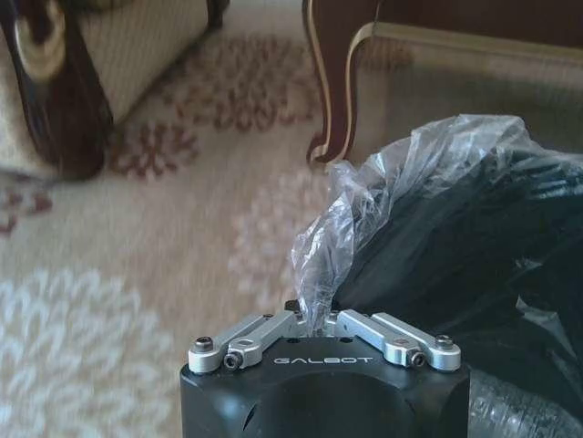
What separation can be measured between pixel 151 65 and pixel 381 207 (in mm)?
900

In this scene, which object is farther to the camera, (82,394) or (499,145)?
(82,394)

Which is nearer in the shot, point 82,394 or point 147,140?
point 82,394

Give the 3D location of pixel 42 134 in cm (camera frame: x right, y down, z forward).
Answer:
(-42.4, -15.1, 60.2)

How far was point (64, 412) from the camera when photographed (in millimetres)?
463

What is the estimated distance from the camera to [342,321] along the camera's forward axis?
0.161 m

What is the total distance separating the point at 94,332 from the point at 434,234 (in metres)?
0.528

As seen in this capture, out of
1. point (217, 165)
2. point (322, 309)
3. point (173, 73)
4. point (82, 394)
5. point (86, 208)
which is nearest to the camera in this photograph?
point (322, 309)

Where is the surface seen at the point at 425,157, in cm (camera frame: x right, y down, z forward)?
(6.9, -3.5, 18.8)

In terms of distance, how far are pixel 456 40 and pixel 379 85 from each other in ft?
1.762

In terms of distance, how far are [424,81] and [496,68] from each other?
0.302m

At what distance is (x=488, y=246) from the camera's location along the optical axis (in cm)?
21.5

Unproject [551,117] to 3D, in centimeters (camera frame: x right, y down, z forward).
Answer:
(74.0, -30.5, 102.0)

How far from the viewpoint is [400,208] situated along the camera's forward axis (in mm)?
189

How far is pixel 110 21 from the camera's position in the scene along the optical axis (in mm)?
711

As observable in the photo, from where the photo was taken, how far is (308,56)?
1.183m

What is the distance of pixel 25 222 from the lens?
0.663 meters

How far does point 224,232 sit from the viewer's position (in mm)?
678

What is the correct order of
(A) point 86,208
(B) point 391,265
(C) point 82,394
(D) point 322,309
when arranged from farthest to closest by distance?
(A) point 86,208 > (C) point 82,394 > (B) point 391,265 > (D) point 322,309

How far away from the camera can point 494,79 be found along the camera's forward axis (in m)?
1.156

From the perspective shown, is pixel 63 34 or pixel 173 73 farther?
pixel 173 73

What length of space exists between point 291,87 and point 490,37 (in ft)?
1.947

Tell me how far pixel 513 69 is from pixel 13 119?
1407 millimetres
